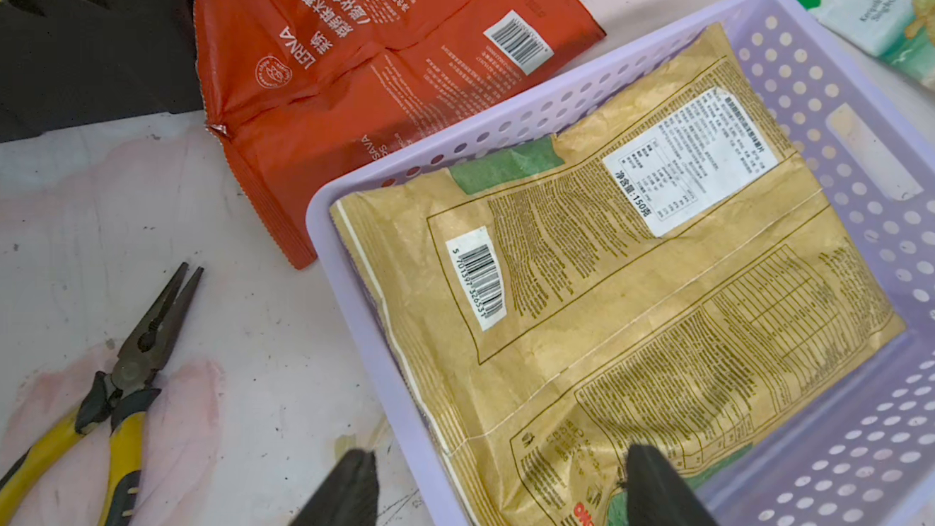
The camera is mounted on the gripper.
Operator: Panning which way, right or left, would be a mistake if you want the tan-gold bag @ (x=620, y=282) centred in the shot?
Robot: left
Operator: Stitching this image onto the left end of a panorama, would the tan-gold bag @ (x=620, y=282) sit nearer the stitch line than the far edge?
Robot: yes
